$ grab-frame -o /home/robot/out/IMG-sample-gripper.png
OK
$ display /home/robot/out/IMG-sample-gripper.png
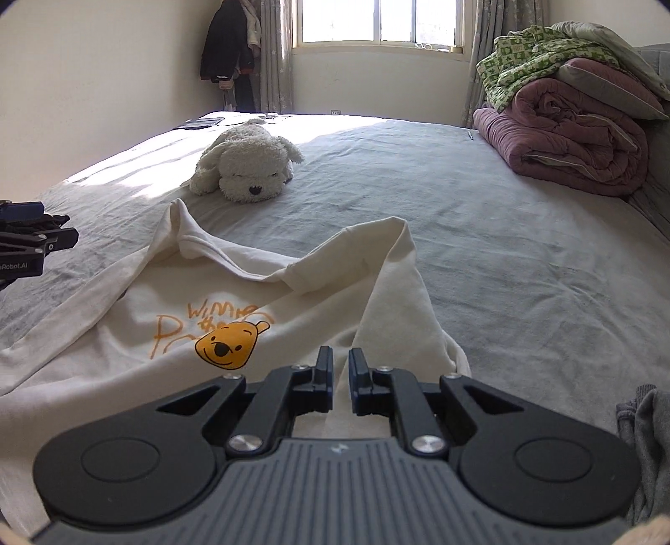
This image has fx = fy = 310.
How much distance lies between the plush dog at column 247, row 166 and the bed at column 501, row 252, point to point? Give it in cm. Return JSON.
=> {"value_cm": 42.4}
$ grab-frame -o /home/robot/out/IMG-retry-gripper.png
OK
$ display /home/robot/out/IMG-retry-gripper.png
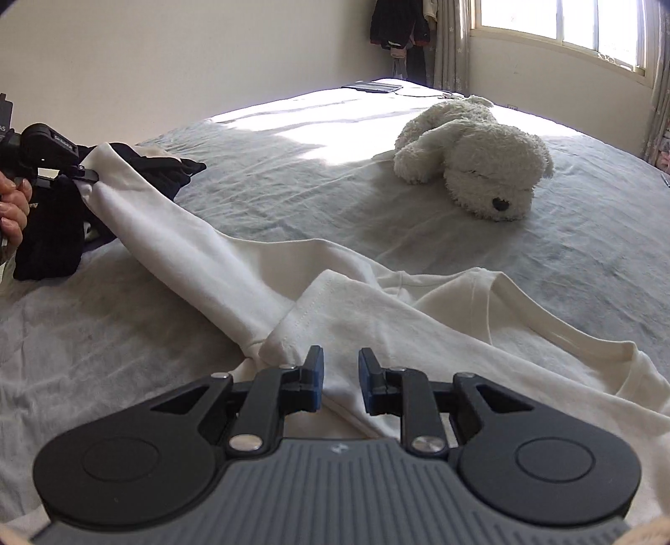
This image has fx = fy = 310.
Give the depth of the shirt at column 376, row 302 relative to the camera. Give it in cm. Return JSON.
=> {"value_cm": 18.7}
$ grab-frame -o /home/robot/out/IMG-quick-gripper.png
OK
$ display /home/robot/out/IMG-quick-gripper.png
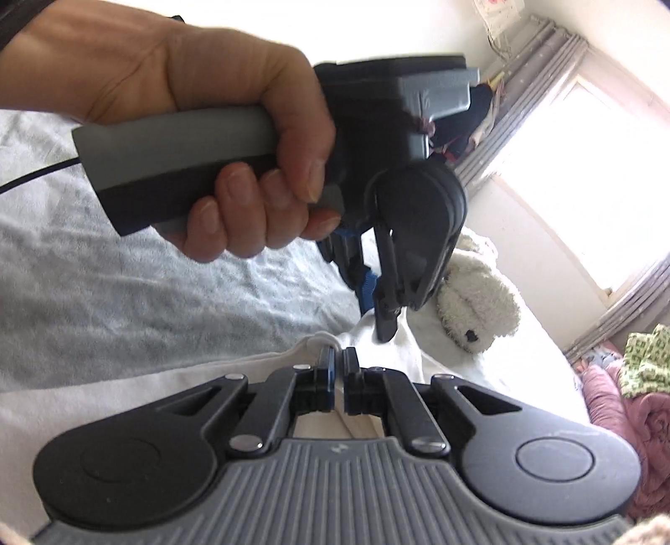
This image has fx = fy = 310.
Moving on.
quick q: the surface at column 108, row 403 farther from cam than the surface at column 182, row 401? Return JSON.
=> {"value": true}
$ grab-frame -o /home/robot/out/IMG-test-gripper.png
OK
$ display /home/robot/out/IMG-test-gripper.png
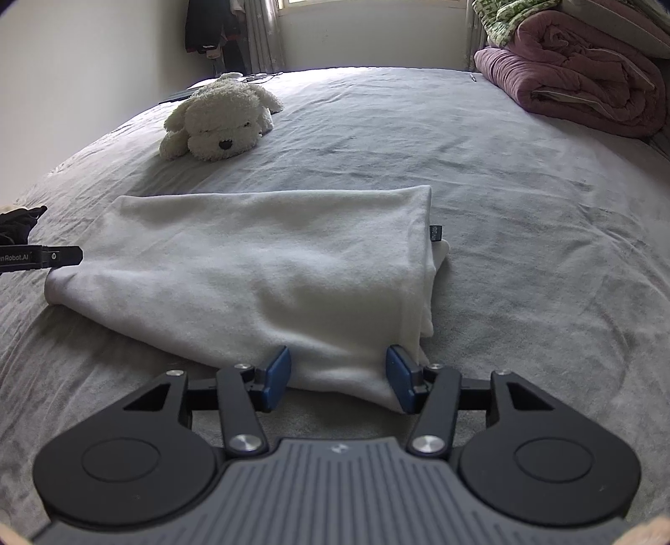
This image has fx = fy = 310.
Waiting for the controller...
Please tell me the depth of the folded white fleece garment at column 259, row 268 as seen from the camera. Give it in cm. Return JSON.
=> {"value_cm": 20.3}
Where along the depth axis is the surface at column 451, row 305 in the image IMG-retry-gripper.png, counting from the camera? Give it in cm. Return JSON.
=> {"value_cm": 20.8}
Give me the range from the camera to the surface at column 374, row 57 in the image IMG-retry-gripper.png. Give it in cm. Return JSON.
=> {"value_cm": 201.2}
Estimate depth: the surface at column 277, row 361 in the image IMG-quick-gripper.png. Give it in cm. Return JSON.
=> {"value_cm": 16.9}
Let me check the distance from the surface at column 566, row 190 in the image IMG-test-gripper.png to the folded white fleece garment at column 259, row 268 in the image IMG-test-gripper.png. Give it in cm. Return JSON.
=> {"value_cm": 35.3}
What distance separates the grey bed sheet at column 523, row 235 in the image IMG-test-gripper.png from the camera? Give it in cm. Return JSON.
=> {"value_cm": 24.1}
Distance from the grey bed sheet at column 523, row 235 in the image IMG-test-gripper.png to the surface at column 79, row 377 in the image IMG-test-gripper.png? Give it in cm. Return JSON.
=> {"value_cm": 38.5}
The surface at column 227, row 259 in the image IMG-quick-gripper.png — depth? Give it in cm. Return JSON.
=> {"value_cm": 22.9}
